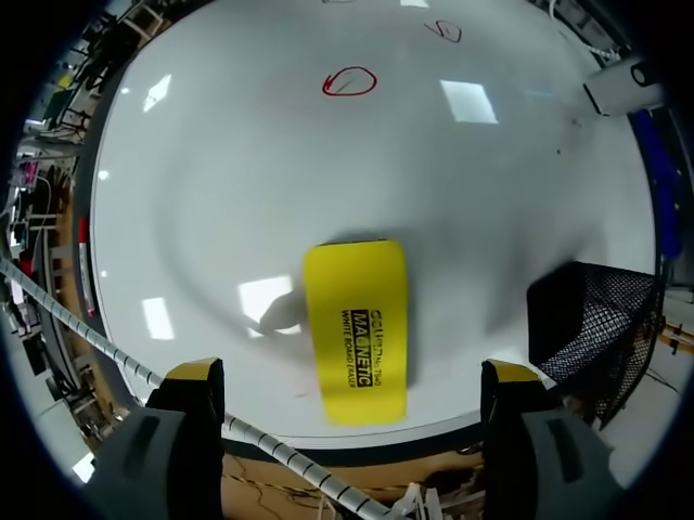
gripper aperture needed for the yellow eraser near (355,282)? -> 0.047m, roughly.
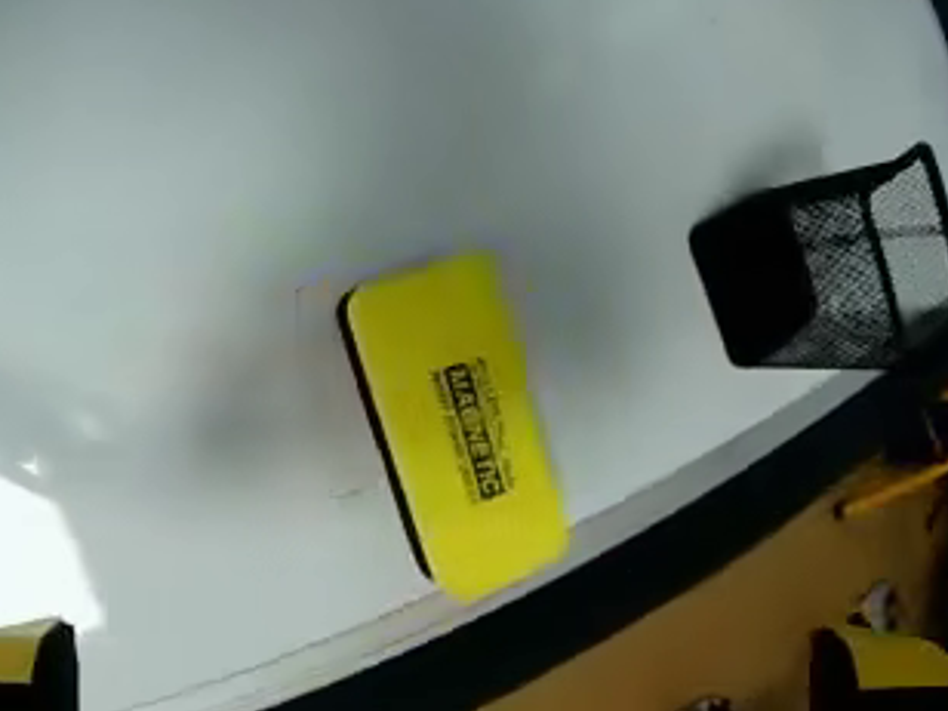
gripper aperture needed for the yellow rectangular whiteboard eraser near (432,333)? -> 0.051m, roughly.
